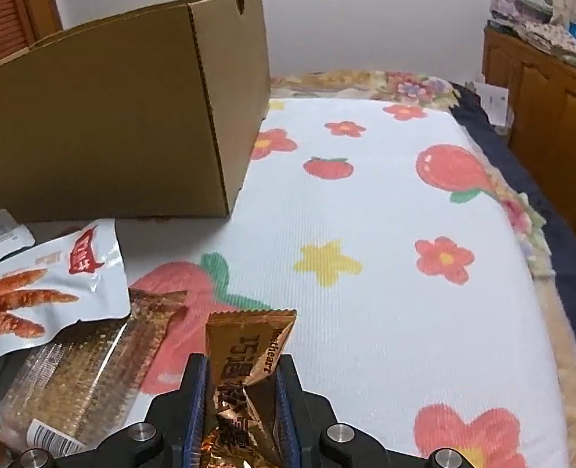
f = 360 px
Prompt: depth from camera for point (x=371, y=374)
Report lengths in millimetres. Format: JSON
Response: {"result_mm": 131}

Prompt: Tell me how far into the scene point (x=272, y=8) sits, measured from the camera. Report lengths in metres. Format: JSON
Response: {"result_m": 1.718}

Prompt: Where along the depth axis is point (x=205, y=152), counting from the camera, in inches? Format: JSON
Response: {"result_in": 7.1}

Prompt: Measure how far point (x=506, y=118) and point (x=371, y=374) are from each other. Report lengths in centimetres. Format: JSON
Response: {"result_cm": 195.5}

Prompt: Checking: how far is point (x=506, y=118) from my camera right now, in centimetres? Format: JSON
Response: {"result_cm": 157.1}

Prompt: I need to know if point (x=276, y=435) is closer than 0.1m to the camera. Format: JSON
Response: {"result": true}

